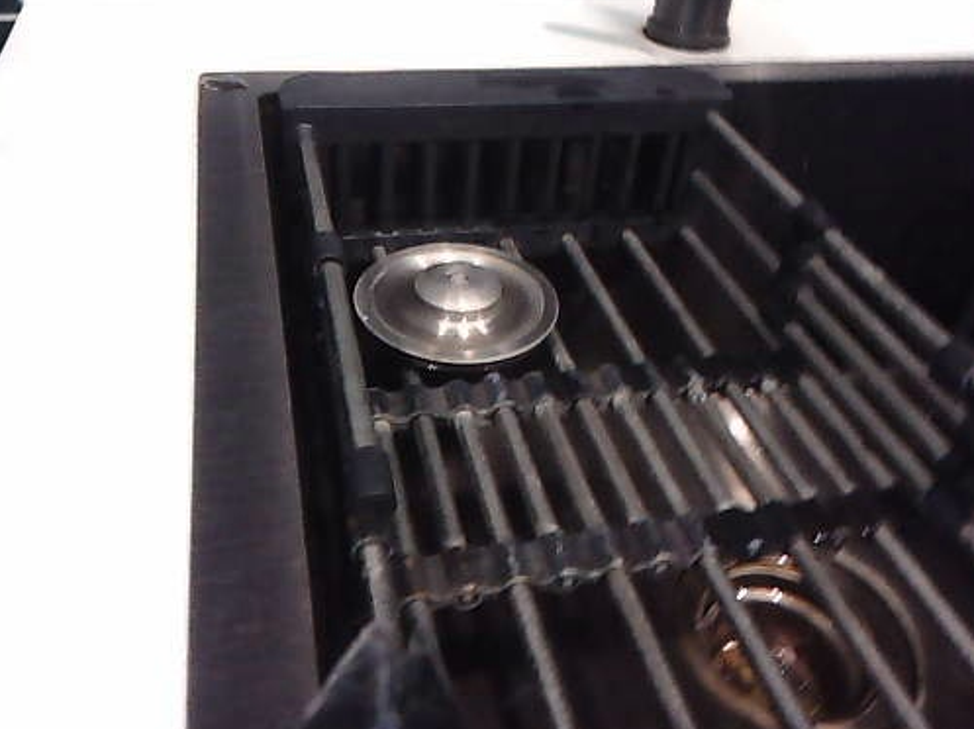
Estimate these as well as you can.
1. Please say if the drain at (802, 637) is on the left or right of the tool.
Going by the photo, right.
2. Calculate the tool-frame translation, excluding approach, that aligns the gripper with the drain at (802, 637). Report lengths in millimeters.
It's 169 mm right and 291 mm down.
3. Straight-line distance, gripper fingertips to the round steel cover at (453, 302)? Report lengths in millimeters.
roughly 272 mm
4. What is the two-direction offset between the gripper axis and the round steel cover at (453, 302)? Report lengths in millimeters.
Go 6 mm left and 96 mm down.
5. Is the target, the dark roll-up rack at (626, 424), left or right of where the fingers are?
The dark roll-up rack at (626, 424)? right.
